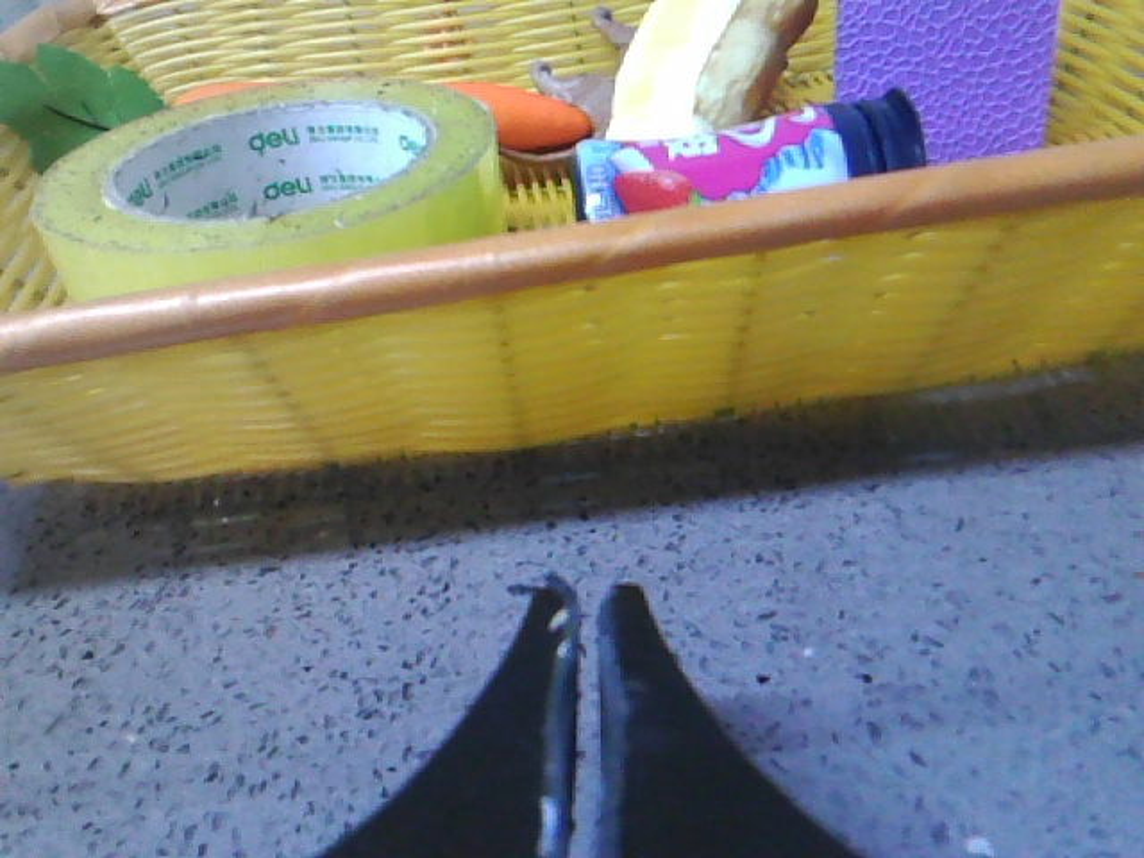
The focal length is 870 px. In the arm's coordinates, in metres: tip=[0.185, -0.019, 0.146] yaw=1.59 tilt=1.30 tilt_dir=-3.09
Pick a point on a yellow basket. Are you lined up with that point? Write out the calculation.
Yellow basket: pixel (975, 269)
Going straight down, the gripper lands at: (615, 803)
Offset right in the image: about 0.073 m
Offset up in the image: about 0.062 m
Image right, in the arm's axes = (cos(yaw), sin(yaw)) = (cos(1.59), sin(1.59)) = (-0.019, 1.000)
Image up, in the arm's axes = (-sin(yaw), cos(yaw)) = (-1.000, -0.019)
Move = offset right * image right + offset up * image up = 0.073 * (-0.019, 1.000) + 0.062 * (-1.000, -0.019) = (-0.063, 0.072) m
Target = tip + move = (0.185, -0.019) + (-0.063, 0.072) = (0.122, 0.053) m
Length of the move = sqrt((-0.063)^2 + 0.072^2) = 0.096 m
Lined up (within 0.02 m)? 0.096 >= 0.02, so no
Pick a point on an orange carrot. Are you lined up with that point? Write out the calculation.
Orange carrot: pixel (533, 124)
Going straight down, the gripper lands at: (615, 803)
Offset right in the image: about -0.012 m
Offset up in the image: about 0.235 m
Image right, in the arm's axes = (cos(yaw), sin(yaw)) = (cos(1.59), sin(1.59)) = (-0.019, 1.000)
Image up, in the arm's axes = (-sin(yaw), cos(yaw)) = (-1.000, -0.019)
Move = offset right * image right + offset up * image up = -0.012 * (-0.019, 1.000) + 0.235 * (-1.000, -0.019) = (-0.235, -0.016) m
Target = tip + move = (0.185, -0.019) + (-0.235, -0.016) = (-0.050, -0.035) m
Length of the move = sqrt((-0.235)^2 + (-0.016)^2) = 0.236 m
Lined up (within 0.02 m)? 0.236 >= 0.02, so no
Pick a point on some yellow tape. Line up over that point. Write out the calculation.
Yellow tape: pixel (276, 177)
Going straight down, the gripper lands at: (615, 803)
Offset right in the image: about -0.087 m
Offset up in the image: about 0.179 m
Image right, in the arm's axes = (cos(yaw), sin(yaw)) = (cos(1.59), sin(1.59)) = (-0.019, 1.000)
Image up, in the arm's axes = (-sin(yaw), cos(yaw)) = (-1.000, -0.019)
Move = offset right * image right + offset up * image up = -0.087 * (-0.019, 1.000) + 0.179 * (-1.000, -0.019) = (-0.177, -0.090) m
Target = tip + move = (0.185, -0.019) + (-0.177, -0.090) = (0.008, -0.109) m
Length of the move = sqrt((-0.177)^2 + (-0.090)^2) = 0.199 m
Already lined up (within 0.02 m)? 0.199 >= 0.02, so no
